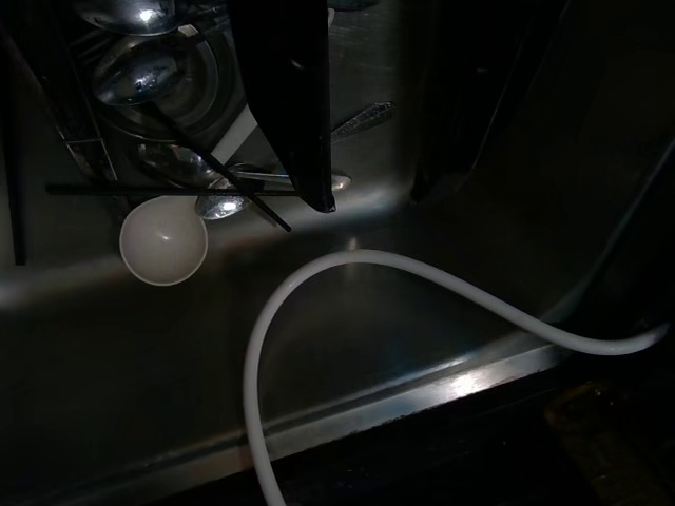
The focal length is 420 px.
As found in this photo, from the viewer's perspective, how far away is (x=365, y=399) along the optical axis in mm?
309

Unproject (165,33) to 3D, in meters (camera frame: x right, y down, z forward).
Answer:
(-0.111, -0.144, 0.260)

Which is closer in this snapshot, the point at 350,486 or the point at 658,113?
the point at 658,113

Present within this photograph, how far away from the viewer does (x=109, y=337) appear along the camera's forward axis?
0.346 metres

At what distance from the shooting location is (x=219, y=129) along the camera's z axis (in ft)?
1.085

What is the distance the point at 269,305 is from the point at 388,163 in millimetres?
180

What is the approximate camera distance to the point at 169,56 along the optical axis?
27.5 cm

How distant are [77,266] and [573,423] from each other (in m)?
0.442

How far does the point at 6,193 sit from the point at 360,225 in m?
0.289

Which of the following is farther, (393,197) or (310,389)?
(393,197)

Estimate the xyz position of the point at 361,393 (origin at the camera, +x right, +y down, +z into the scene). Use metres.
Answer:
(0.014, 0.097, 0.311)

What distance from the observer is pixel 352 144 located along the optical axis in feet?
1.274

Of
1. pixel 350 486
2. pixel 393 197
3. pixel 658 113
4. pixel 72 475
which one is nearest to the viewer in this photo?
pixel 658 113

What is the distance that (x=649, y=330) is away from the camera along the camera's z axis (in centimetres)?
29.1

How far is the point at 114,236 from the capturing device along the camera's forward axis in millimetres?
369

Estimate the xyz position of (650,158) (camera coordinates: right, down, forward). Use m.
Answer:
(0.164, -0.055, 0.222)

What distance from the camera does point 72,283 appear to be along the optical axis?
37.0cm

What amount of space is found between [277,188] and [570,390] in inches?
12.04

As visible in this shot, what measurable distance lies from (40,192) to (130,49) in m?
0.146

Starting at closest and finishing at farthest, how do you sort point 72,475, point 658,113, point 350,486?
1. point 658,113
2. point 72,475
3. point 350,486

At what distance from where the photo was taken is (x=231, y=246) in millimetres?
394

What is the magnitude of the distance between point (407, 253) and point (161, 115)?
0.741 feet

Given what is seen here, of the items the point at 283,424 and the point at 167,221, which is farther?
the point at 167,221
